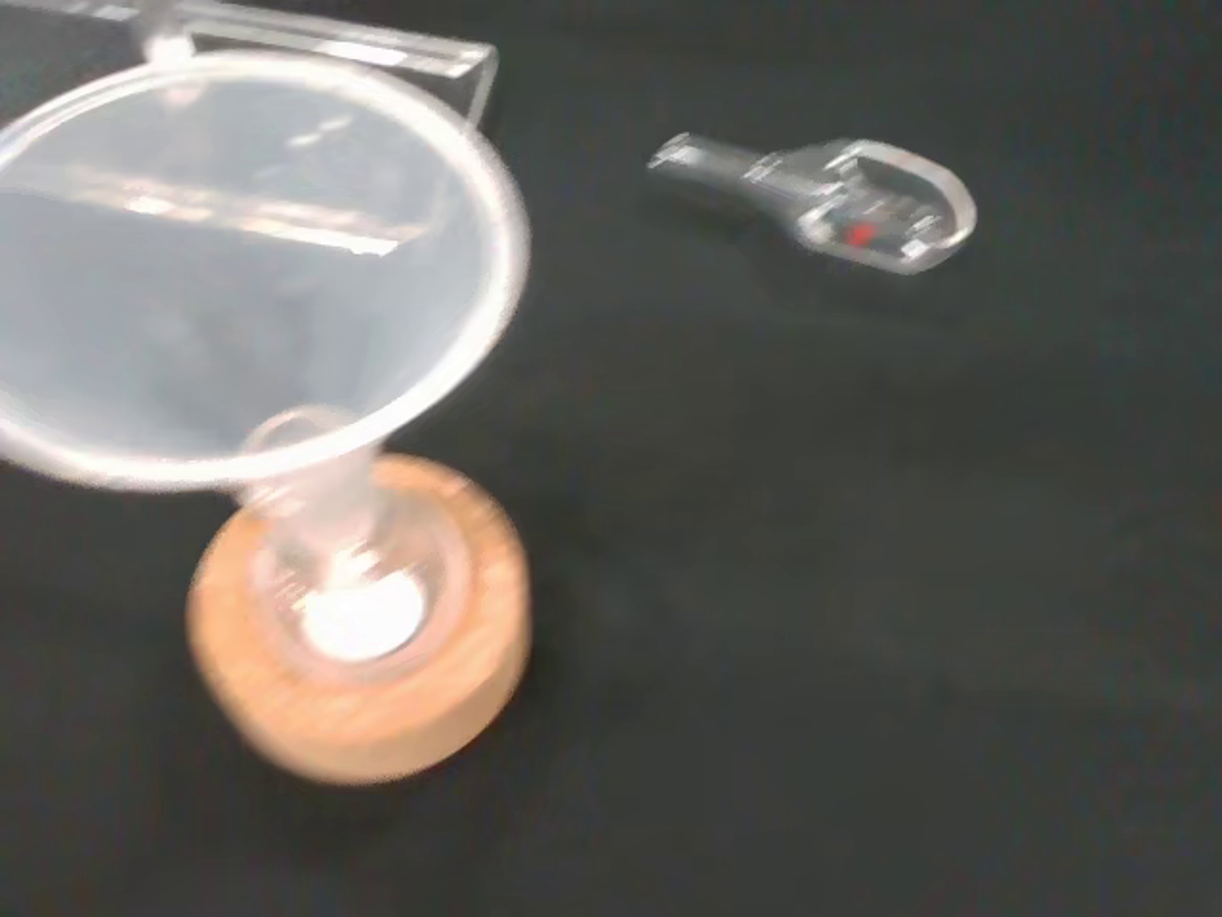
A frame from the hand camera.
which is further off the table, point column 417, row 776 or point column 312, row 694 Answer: point column 312, row 694
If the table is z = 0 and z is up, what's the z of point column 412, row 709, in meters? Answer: roughly 0.025 metres
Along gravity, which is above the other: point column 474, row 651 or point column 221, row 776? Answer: point column 474, row 651
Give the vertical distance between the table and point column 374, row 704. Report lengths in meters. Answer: roughly 0.026 metres
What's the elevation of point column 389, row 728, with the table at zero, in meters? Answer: roughly 0.025 metres
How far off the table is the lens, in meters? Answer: roughly 0.293 metres
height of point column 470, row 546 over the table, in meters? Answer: roughly 0.029 metres
